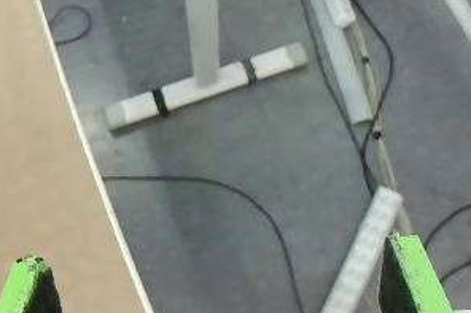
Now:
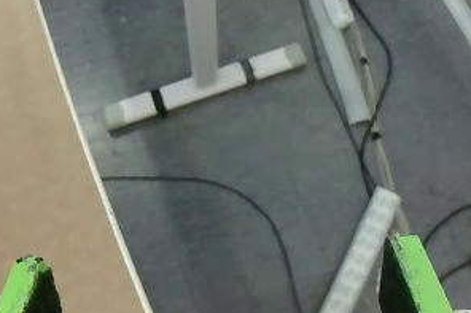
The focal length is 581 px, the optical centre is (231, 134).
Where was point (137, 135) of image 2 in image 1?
[138, 135]
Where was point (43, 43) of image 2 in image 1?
[44, 43]
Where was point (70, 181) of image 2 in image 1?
[71, 181]
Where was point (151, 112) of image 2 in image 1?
[153, 111]
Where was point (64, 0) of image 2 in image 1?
[65, 0]
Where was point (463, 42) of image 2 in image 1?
[465, 41]
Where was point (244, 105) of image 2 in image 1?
[246, 105]
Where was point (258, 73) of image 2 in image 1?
[259, 73]
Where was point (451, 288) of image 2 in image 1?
[451, 287]
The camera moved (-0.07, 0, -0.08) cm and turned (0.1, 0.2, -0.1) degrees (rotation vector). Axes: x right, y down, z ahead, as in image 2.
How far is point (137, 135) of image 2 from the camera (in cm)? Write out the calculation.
Match in image 1: (138, 135)
Lens distortion: small
Without the rotation = (138, 135) rotated by (-0.1, -0.2, 0.1) degrees = (136, 136)
Disparity in x = 136 - 137 = -1 px, too small to triangulate
Depth ~ 135.1 cm
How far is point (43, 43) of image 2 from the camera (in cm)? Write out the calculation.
Match in image 1: (44, 43)
Lens distortion: too large to triangulate
Depth ~ 41.2 cm
